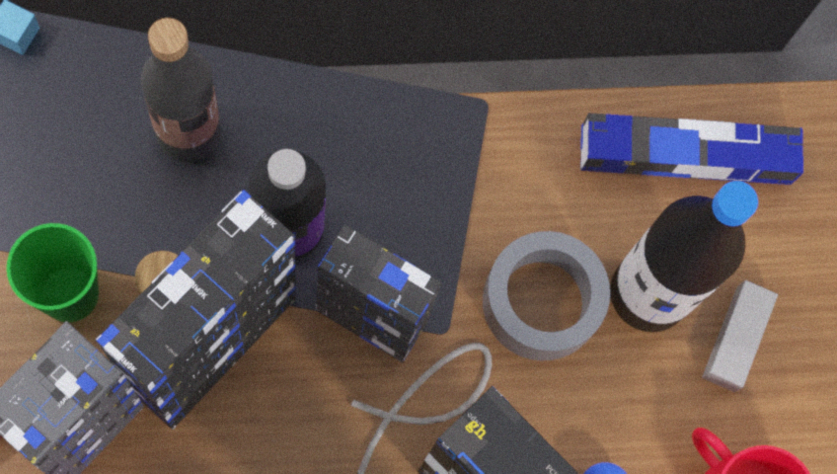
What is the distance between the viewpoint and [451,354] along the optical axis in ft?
4.61

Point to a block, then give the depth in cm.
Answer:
(739,336), 140.3 cm

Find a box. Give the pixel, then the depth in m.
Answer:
[374,293], 1.244 m

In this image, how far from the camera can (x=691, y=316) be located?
1436 mm

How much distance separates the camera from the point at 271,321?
1389mm

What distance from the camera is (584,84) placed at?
2300 millimetres

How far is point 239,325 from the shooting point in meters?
1.27

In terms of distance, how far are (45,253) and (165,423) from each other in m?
0.18

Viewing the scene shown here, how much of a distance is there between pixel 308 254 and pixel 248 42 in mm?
816

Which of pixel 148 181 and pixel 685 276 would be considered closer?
pixel 685 276

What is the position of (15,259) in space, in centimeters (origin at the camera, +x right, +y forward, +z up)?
(-33.9, 130.7, -1.9)

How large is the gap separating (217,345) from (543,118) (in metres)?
0.41

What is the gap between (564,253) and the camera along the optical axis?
4.578 feet

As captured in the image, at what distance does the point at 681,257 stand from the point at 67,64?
607 mm

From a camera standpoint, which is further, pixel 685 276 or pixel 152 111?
pixel 152 111

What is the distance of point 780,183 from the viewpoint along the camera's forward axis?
147.2cm

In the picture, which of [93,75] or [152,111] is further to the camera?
[93,75]

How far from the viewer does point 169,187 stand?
1429 mm

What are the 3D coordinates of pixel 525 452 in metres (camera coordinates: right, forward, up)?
(0.080, 1.167, -0.162)
